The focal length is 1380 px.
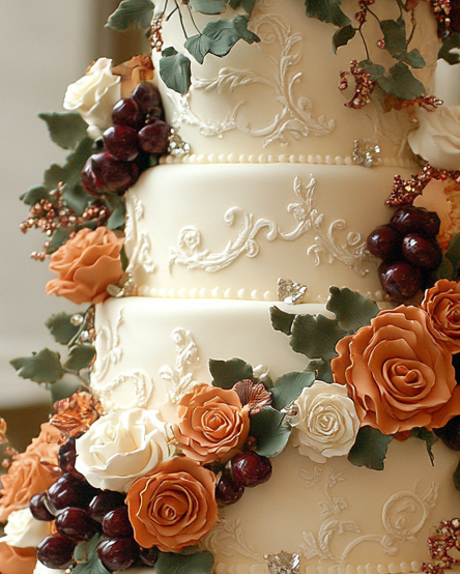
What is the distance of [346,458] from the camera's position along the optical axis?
206 cm

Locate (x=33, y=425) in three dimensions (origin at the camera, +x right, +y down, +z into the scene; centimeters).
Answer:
(-109, 77, 769)

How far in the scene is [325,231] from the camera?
85.3 inches

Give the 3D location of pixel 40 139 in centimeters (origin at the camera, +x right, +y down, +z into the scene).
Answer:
(-107, -83, 798)

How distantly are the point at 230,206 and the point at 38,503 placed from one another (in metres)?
0.55

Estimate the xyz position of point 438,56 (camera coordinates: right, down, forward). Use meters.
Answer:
(0.36, -0.40, 2.42)

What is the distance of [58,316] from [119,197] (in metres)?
0.24

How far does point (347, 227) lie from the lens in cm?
218

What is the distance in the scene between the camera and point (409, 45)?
2293 millimetres

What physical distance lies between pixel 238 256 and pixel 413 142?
348mm

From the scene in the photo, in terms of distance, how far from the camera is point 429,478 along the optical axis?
6.97ft

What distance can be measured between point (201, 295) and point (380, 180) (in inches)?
13.4

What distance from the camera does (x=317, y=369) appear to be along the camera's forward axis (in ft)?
6.80

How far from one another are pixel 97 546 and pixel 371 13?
3.08ft

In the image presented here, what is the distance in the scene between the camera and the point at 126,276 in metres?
2.34

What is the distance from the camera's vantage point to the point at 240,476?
6.56 feet

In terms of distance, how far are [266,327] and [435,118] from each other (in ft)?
1.48

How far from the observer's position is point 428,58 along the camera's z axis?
2328mm
